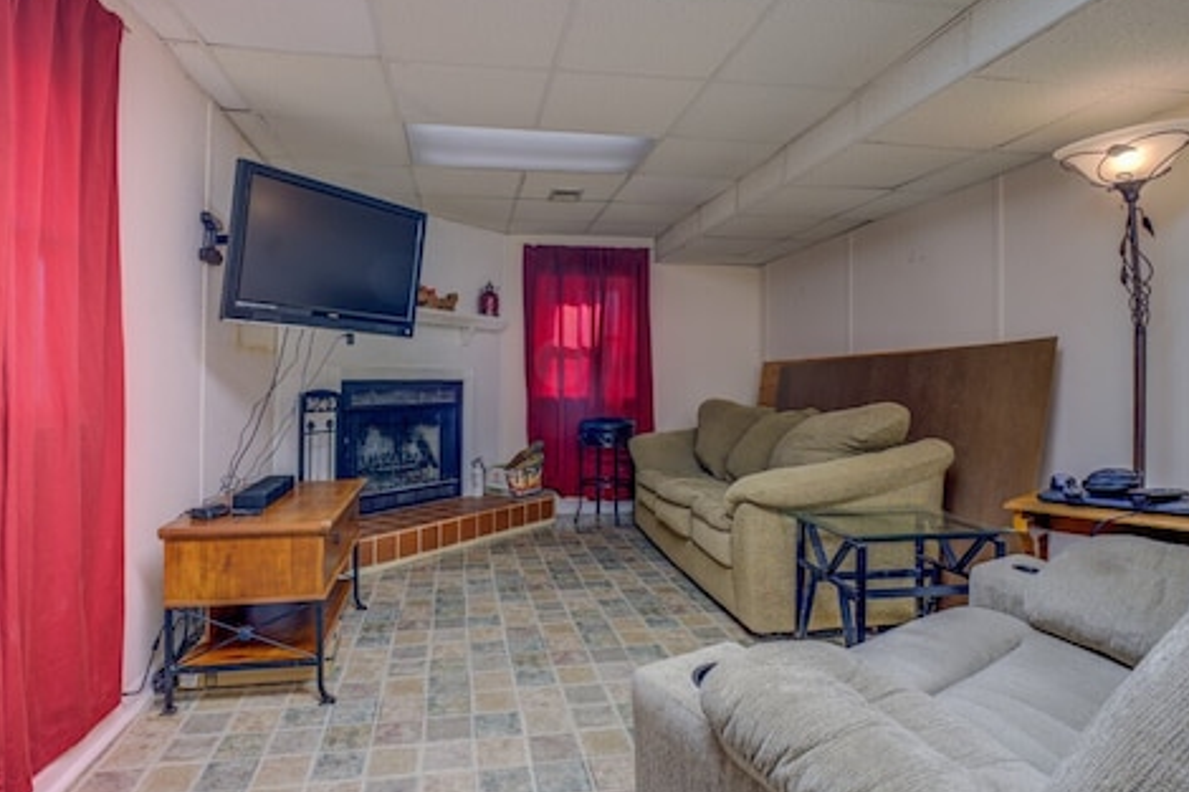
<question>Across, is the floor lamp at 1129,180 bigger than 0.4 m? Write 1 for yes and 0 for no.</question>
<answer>0</answer>
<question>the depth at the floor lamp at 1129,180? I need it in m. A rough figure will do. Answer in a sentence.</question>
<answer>The camera is 2.3 m from the floor lamp at 1129,180.</answer>
